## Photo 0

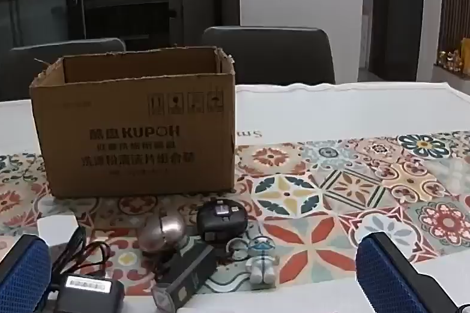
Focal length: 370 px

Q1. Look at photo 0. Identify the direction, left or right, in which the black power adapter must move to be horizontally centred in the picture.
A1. right

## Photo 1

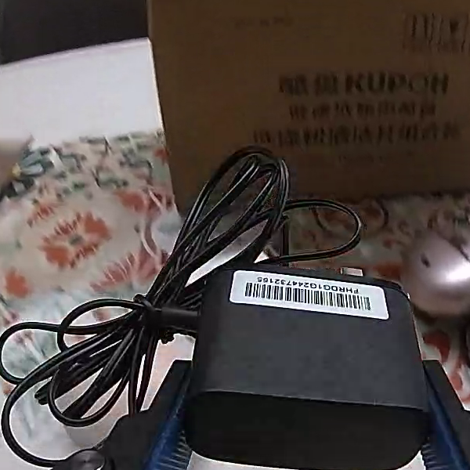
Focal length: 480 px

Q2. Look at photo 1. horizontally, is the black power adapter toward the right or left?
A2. right

